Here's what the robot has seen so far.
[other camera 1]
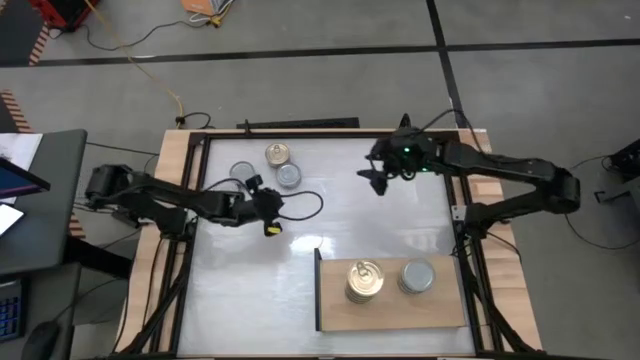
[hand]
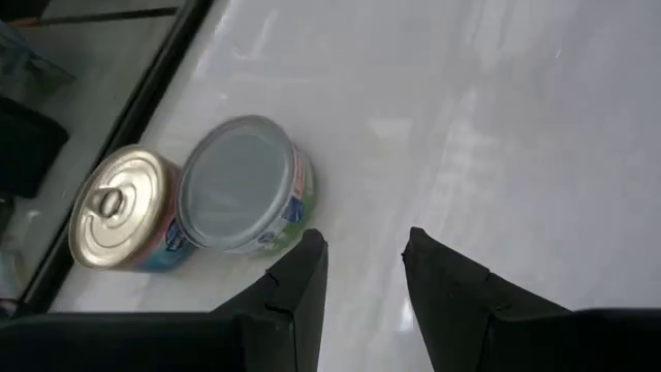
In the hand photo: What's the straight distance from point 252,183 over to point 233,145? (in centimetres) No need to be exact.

3

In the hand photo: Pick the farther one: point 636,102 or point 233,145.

point 233,145

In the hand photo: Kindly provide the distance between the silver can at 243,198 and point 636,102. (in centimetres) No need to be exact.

20

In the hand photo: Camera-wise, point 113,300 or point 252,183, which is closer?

point 252,183

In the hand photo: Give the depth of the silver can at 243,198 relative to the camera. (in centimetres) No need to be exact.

19

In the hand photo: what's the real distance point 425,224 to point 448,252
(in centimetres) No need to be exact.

9

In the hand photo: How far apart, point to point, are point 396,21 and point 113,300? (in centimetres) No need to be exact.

29

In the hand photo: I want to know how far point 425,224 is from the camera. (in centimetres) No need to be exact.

18

